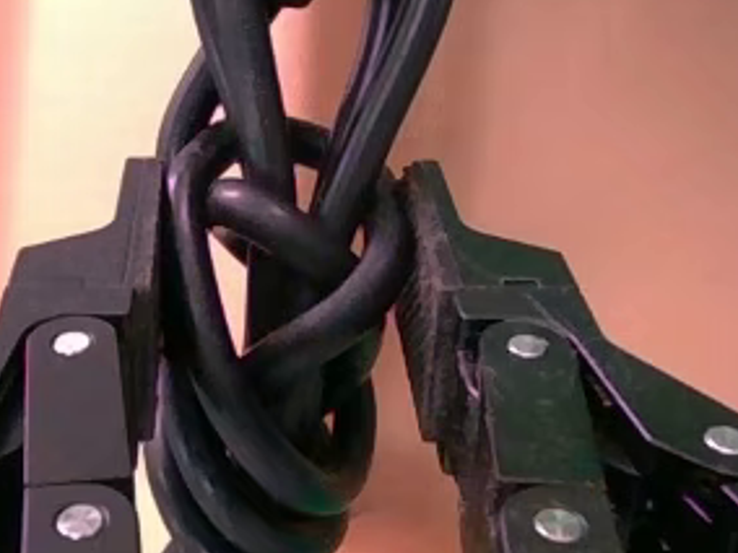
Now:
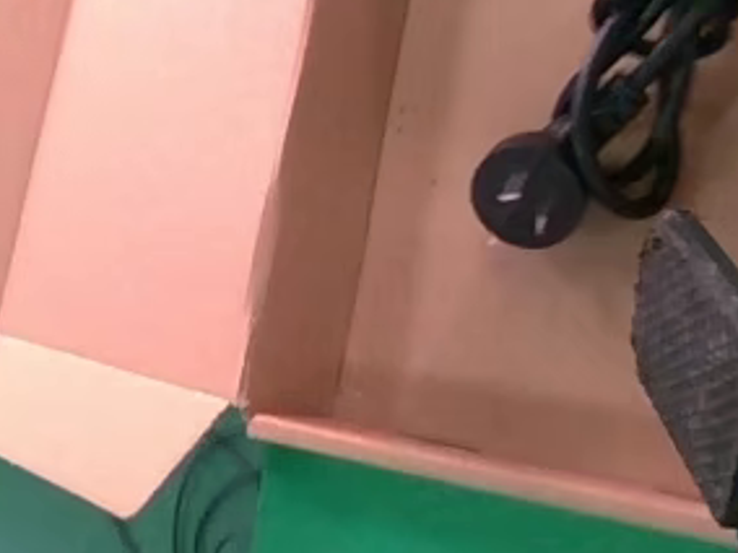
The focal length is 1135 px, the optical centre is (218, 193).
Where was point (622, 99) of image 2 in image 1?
moved
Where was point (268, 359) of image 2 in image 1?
hidden
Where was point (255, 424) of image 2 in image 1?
out of view
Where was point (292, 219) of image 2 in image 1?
hidden
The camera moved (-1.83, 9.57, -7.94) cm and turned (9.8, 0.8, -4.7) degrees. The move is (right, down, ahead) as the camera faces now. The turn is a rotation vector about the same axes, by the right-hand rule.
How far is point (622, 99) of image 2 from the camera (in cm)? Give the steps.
Same point in image 1: it moved, so can't triangulate
Estimated depth ≈ 33.8 cm
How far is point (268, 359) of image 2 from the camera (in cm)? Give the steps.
Same point in image 1: hidden, so can't triangulate
Estimated depth ≈ 37.8 cm
